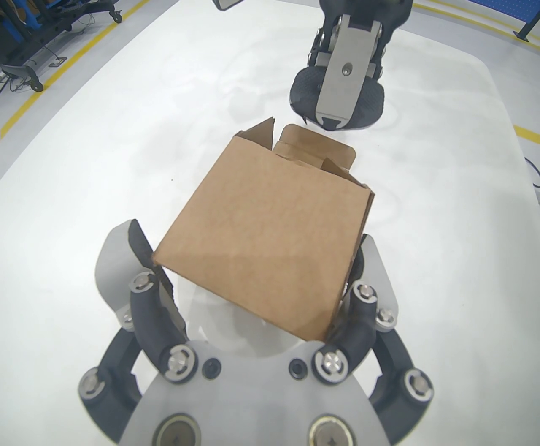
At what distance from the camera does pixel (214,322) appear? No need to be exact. around 6 inches
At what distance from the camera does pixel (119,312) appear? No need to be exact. around 3 inches
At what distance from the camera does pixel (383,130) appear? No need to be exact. around 9 inches
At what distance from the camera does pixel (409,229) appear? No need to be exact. around 7 inches
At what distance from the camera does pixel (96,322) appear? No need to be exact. around 6 inches
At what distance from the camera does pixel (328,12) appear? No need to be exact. around 4 inches
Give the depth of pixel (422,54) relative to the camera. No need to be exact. around 12 inches
